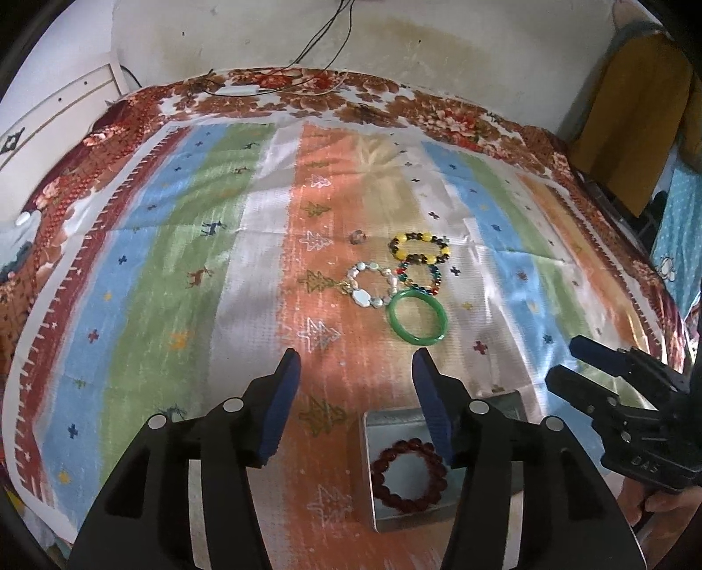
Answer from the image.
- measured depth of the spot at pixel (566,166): 81.3 centimetres
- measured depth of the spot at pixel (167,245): 29.0 centimetres
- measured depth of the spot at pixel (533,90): 76.0 centimetres
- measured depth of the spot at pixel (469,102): 85.2 centimetres
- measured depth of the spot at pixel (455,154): 64.0 centimetres
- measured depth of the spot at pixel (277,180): 41.1 centimetres
